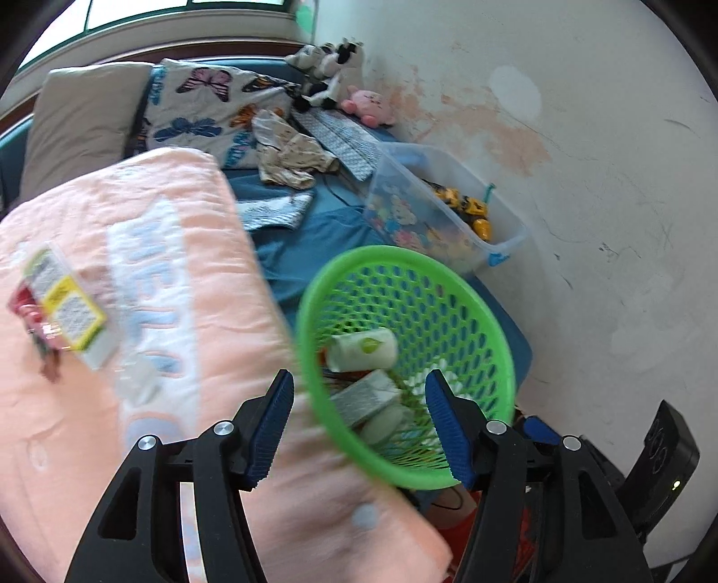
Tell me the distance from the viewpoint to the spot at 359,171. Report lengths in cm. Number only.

83.2

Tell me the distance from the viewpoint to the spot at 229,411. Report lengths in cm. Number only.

18.2

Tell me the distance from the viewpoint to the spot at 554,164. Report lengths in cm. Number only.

56.2

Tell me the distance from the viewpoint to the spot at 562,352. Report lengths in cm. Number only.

72.2

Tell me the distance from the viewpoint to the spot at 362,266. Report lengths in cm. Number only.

30.8

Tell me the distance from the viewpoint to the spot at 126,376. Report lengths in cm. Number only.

16.2

